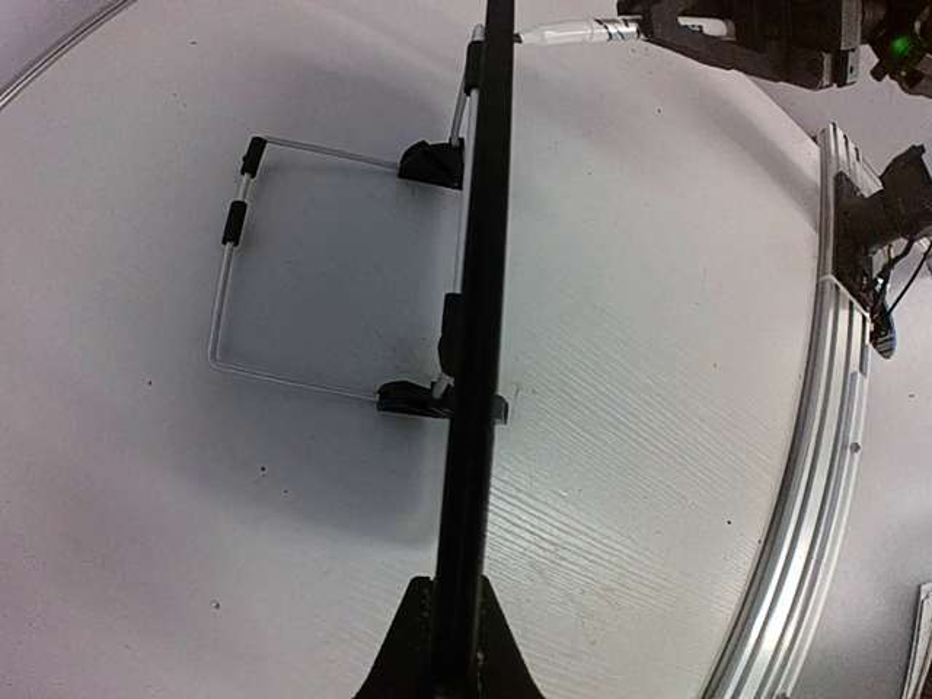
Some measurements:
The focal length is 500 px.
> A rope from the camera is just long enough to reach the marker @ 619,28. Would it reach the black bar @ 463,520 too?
yes
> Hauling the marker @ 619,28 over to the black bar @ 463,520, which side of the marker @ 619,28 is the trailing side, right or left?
right
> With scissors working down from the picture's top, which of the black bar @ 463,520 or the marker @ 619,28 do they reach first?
the marker
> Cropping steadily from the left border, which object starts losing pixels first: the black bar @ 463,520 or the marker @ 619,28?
the black bar
